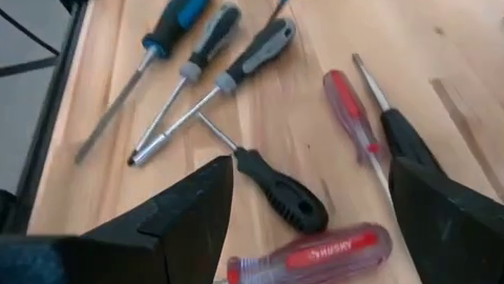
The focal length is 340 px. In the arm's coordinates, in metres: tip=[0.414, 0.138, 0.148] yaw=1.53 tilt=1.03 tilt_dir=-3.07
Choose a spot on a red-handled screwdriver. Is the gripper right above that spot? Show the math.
Red-handled screwdriver: pixel (329, 256)
Going straight down, the gripper lands at: (336, 266)
Offset right in the image ≈ -0.004 m
Offset up in the image ≈ 0.006 m
Image right, in the arm's axes = (cos(yaw), sin(yaw)) = (cos(1.53), sin(1.53)) = (0.041, 0.999)
Image up, in the arm's axes = (-sin(yaw), cos(yaw)) = (-0.999, 0.041)
Move = offset right · image right + offset up · image up = -0.004 · (0.041, 0.999) + 0.006 · (-0.999, 0.041) = (-0.006, -0.004) m
Target = tip + move = (0.414, 0.138) + (-0.006, -0.004) = (0.408, 0.134) m
Distance to move = √((-0.006)² + (-0.004)²) = 0.007 m
Lined up (within 0.02 m)? 0.007 < 0.02, so yes
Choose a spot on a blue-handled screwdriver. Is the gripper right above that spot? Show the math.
Blue-handled screwdriver: pixel (187, 4)
Going straight down, the gripper lands at: (336, 266)
Offset right in the image ≈ -0.137 m
Offset up in the image ≈ 0.275 m
Image right, in the arm's axes = (cos(yaw), sin(yaw)) = (cos(1.53), sin(1.53)) = (0.041, 0.999)
Image up, in the arm's axes = (-sin(yaw), cos(yaw)) = (-0.999, 0.041)
Move = offset right · image right + offset up · image up = -0.137 · (0.041, 0.999) + 0.275 · (-0.999, 0.041) = (-0.280, -0.126) m
Target = tip + move = (0.414, 0.138) + (-0.280, -0.126) = (0.134, 0.012) m
Distance to move = √((-0.280)² + (-0.126)²) = 0.307 m
Lined up (within 0.02 m)? 0.307 ≥ 0.02, so no
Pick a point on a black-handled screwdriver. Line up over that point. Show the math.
Black-handled screwdriver: pixel (296, 203)
Going straight down, the gripper lands at: (336, 266)
Offset right in the image ≈ -0.023 m
Offset up in the image ≈ 0.041 m
Image right, in the arm's axes = (cos(yaw), sin(yaw)) = (cos(1.53), sin(1.53)) = (0.041, 0.999)
Image up, in the arm's axes = (-sin(yaw), cos(yaw)) = (-0.999, 0.041)
Move = offset right · image right + offset up · image up = -0.023 · (0.041, 0.999) + 0.041 · (-0.999, 0.041) = (-0.042, -0.021) m
Target = tip + move = (0.414, 0.138) + (-0.042, -0.021) = (0.372, 0.117) m
Distance to move = √((-0.042)² + (-0.021)²) = 0.047 m
Lined up to begin with (within 0.02 m)? 0.047 ≥ 0.02, so no
